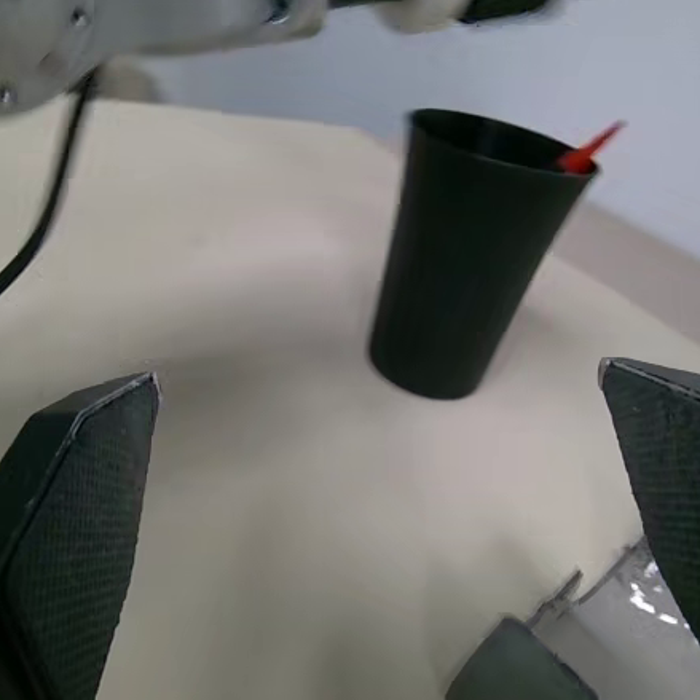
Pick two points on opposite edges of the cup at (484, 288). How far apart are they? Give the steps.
True size: about 12.7 cm
Endpoints: (466, 395), (514, 125)
Apparent size = sqrt((514 - 466)^2 + (395 - 125)^2) = 274 px
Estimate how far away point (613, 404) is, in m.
0.10
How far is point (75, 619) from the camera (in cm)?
6.8
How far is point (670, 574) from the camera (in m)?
0.08
